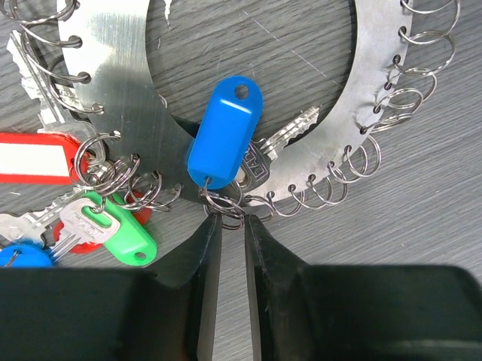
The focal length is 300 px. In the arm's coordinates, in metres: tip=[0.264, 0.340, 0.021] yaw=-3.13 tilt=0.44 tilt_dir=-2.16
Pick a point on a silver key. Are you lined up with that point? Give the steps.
Silver key: at (80, 229)
Spot straight below the gripper: (232, 219)
Error right in the picture ≈ -0.072 m
Error up in the picture ≈ 0.001 m
Picture right, in the arm's axes = (cos(yaw), sin(yaw)) = (cos(-3.13), sin(-3.13)) = (-1.000, -0.012)
Picture up, in the arm's axes = (-sin(yaw), cos(yaw)) = (0.012, -1.000)
Move = error right · picture right + error up · picture up = -0.072 · (-1.000, -0.012) + 0.001 · (0.012, -1.000) = (0.072, 0.000) m
Target = tip + move = (0.264, 0.340) + (0.072, 0.000) = (0.336, 0.340) m
Distance to move = √(0.072² + 0.000²) = 0.072 m
Lined up (within 0.02 m)? 0.072 ≥ 0.02, so no
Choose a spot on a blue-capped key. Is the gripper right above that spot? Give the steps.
Blue-capped key: at (231, 116)
Spot straight below the gripper: (232, 219)
Error right in the picture ≈ -0.001 m
Error up in the picture ≈ 0.055 m
Picture right, in the arm's axes = (cos(yaw), sin(yaw)) = (cos(-3.13), sin(-3.13)) = (-1.000, -0.012)
Picture up, in the arm's axes = (-sin(yaw), cos(yaw)) = (0.012, -1.000)
Move = error right · picture right + error up · picture up = -0.001 · (-1.000, -0.012) + 0.055 · (0.012, -1.000) = (0.002, -0.055) m
Target = tip + move = (0.264, 0.340) + (0.002, -0.055) = (0.266, 0.285) m
Distance to move = √(0.002² + (-0.055)²) = 0.055 m
Lined up (within 0.02 m)? 0.055 ≥ 0.02, so no
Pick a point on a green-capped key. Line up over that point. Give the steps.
Green-capped key: at (131, 244)
Spot straight below the gripper: (232, 219)
Error right in the picture ≈ -0.051 m
Error up in the picture ≈ -0.010 m
Picture right, in the arm's axes = (cos(yaw), sin(yaw)) = (cos(-3.13), sin(-3.13)) = (-1.000, -0.012)
Picture up, in the arm's axes = (-sin(yaw), cos(yaw)) = (0.012, -1.000)
Move = error right · picture right + error up · picture up = -0.051 · (-1.000, -0.012) + (-0.010) · (0.012, -1.000) = (0.051, 0.011) m
Target = tip + move = (0.264, 0.340) + (0.051, 0.011) = (0.315, 0.351) m
Distance to move = √(0.051² + 0.011²) = 0.052 m
Lined up before the move (within 0.02 m)? 0.052 ≥ 0.02, so no
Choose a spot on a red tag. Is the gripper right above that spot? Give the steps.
Red tag: at (34, 158)
Spot straight below the gripper: (232, 219)
Error right in the picture ≈ -0.082 m
Error up in the picture ≈ 0.039 m
Picture right, in the arm's axes = (cos(yaw), sin(yaw)) = (cos(-3.13), sin(-3.13)) = (-1.000, -0.012)
Picture up, in the arm's axes = (-sin(yaw), cos(yaw)) = (0.012, -1.000)
Move = error right · picture right + error up · picture up = -0.082 · (-1.000, -0.012) + 0.039 · (0.012, -1.000) = (0.082, -0.038) m
Target = tip + move = (0.264, 0.340) + (0.082, -0.038) = (0.346, 0.302) m
Distance to move = √(0.082² + (-0.038)²) = 0.090 m
Lined up (within 0.02 m)? 0.090 ≥ 0.02, so no
